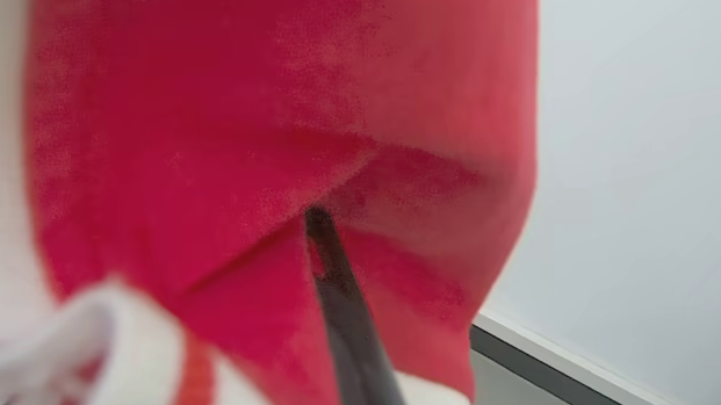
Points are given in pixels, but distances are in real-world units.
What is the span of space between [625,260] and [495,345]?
0.231 m

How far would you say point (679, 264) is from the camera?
2.108 ft

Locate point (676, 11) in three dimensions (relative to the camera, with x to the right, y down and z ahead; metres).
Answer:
(0.292, -0.179, 0.546)

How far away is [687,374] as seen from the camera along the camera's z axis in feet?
2.255

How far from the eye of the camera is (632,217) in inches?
25.53

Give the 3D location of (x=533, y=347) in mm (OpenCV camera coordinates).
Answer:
(219, 186, 770)

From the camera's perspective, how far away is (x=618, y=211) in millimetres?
654

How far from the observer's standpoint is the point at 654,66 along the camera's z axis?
57.5 centimetres

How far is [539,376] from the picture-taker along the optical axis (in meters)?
0.786

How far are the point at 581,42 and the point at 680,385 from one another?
0.411 metres

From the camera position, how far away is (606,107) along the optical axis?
24.19 inches

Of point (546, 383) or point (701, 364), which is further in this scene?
point (546, 383)

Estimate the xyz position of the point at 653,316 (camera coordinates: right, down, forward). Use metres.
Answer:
(0.328, 0.128, 0.684)

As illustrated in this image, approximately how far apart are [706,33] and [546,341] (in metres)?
0.408

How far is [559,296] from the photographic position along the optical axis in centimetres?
73.9

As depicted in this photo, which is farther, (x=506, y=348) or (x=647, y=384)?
(x=506, y=348)

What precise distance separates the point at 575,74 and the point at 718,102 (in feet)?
0.428

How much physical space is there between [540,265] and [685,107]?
25.0 centimetres

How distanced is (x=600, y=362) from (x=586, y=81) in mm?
350

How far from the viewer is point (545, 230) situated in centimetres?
70.8
